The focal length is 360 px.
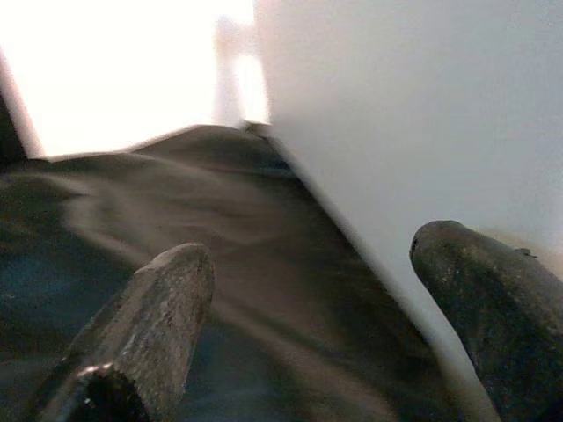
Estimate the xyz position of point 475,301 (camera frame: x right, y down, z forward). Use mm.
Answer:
(39, 19, 73)

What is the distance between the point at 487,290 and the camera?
7.0 centimetres

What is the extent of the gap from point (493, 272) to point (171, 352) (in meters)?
0.07

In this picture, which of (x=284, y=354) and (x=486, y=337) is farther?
(x=284, y=354)

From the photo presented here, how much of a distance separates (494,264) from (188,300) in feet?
0.21

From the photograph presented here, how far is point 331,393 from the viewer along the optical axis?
146mm

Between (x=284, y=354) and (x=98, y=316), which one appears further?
(x=284, y=354)

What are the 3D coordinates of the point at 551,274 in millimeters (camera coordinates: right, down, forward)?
(50, 12, 67)

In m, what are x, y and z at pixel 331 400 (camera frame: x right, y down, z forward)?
(0.018, 0.077, 0.143)

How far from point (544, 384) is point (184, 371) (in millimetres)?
67

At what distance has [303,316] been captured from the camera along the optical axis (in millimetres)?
187

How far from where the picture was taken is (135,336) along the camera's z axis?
61 millimetres

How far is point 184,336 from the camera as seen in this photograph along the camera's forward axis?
77 millimetres

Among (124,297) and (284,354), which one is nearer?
(124,297)

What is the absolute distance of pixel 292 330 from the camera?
0.583 feet

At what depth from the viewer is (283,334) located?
0.17 metres

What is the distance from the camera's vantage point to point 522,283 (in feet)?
0.21

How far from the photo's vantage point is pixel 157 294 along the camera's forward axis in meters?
0.07
